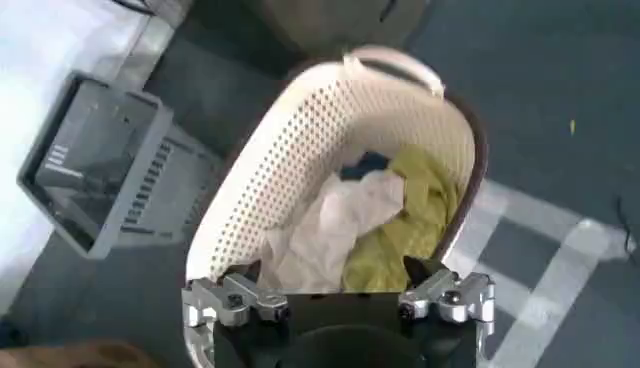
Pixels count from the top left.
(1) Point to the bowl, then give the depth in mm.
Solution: There isn't a bowl in this view.
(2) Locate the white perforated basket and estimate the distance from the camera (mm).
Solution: (x=300, y=150), 517 millimeters
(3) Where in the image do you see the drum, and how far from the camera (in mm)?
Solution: I can't tell, because I don't see any drum.
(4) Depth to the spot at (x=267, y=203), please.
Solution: 521 millimeters
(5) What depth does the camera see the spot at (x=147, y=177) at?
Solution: 595 millimeters
